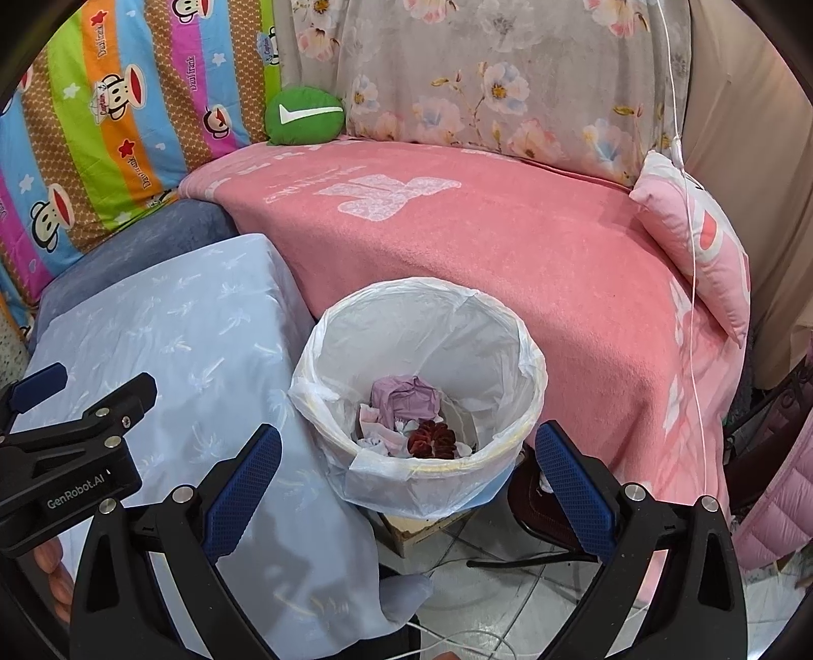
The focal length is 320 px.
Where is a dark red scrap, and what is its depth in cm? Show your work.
Pixel: (432, 439)
Edges: (408, 438), (456, 440)
Size in the image = √((456 − 408)² + (440 − 438)²) = 48 px
Actual size ≈ 6.7 cm
Depth = focal length × actual size ÷ size in the image = 320 × 6.7 ÷ 48 = 44.7 cm
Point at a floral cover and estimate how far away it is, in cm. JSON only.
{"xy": [483, 76], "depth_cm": 66.8}
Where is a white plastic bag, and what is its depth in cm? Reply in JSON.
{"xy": [508, 376], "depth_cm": 36.1}
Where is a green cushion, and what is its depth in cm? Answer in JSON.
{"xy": [304, 116], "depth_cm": 99.8}
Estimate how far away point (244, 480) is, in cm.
8.1
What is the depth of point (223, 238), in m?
0.785
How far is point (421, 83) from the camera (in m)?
0.788
